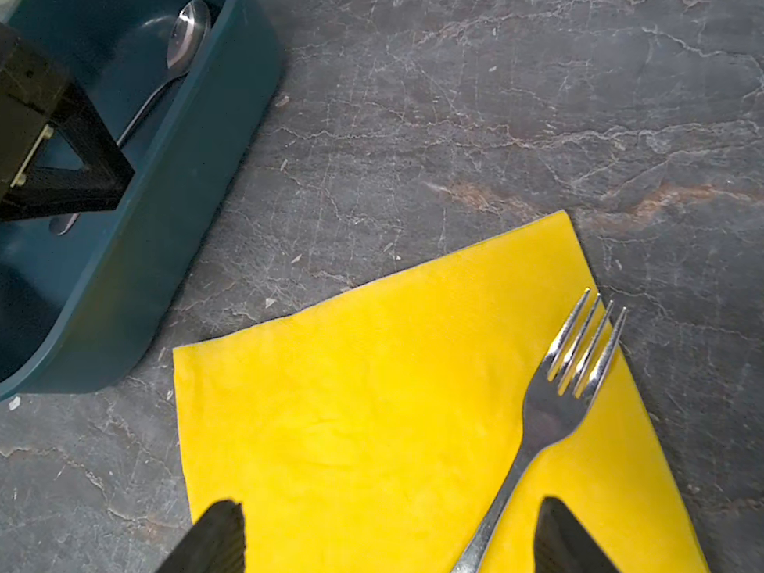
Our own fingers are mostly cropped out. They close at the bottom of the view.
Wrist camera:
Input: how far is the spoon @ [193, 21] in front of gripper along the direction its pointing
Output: The spoon @ [193, 21]: 0.292 m.
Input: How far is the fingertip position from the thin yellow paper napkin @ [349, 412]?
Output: 0.141 m, roughly.
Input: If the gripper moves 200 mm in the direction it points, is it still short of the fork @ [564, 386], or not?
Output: no
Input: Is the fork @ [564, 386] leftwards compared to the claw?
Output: no
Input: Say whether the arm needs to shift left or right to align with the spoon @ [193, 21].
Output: Left for the spoon @ [193, 21].
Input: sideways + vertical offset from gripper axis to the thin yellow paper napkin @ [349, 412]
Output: Move the gripper 0.014 m left and 0.082 m down.
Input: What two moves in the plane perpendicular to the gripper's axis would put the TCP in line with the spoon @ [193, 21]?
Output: The in-plane displacement from the gripper axis to the spoon @ [193, 21] amounts to 0.117 m left and 0.053 m up.
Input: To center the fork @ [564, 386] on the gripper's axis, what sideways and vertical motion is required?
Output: The sideways and vertical offset from the gripper's axis to the fork @ [564, 386] is 0.072 m right and 0.055 m down.
